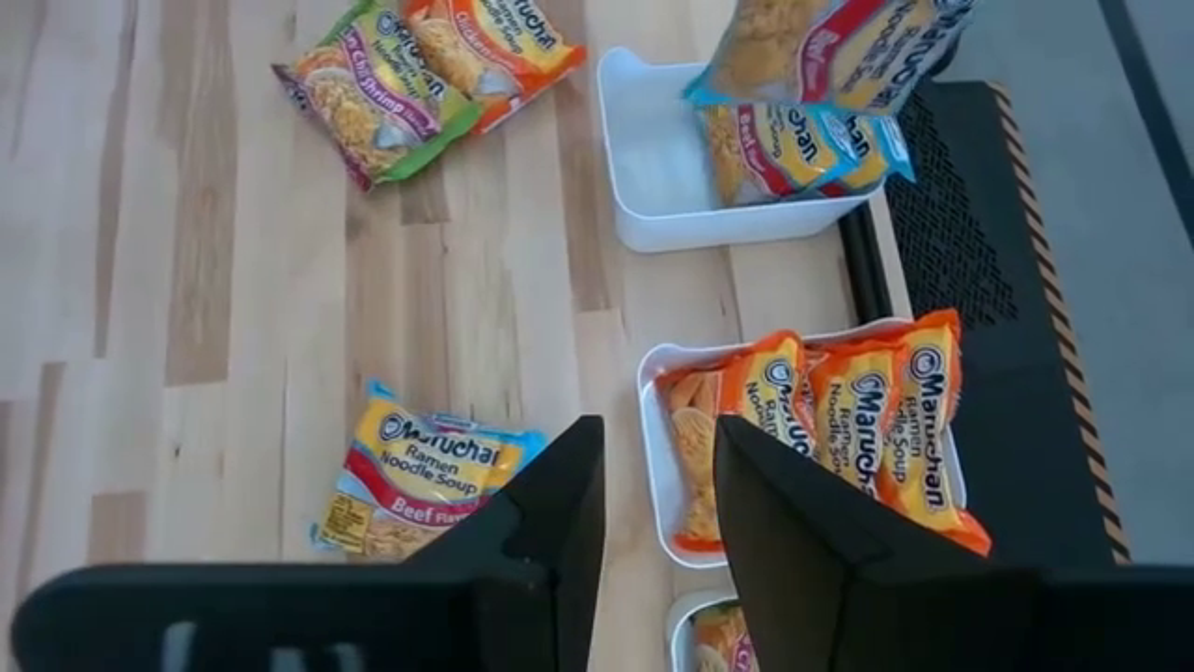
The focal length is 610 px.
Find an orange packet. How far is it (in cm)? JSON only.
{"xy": [855, 379], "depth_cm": 38.2}
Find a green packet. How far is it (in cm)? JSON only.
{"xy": [392, 112], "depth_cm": 46.7}
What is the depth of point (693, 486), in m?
0.41
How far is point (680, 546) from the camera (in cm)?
39.3
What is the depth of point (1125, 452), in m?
1.35
